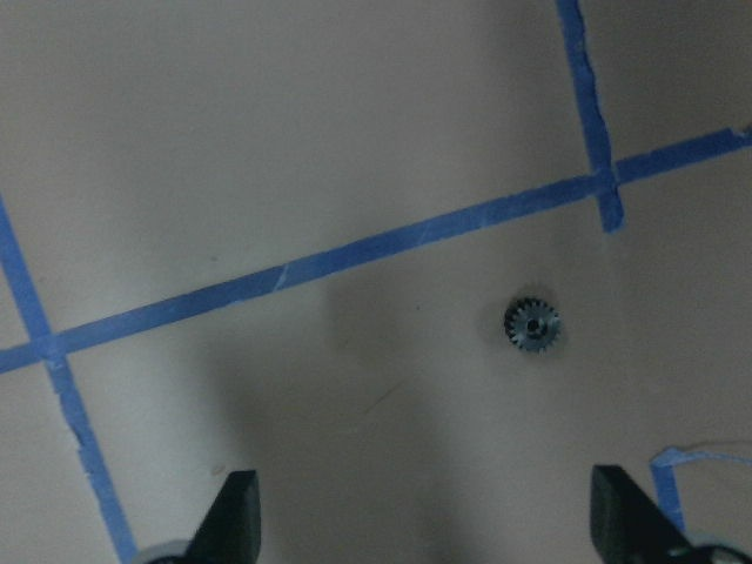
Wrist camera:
Q1. The small black gear sideways from the fingers: how far, in cm? Use signs: + is right.
A1. 5

Q2. For this image, determine the depth of the small black gear. (in cm)
A2. 23

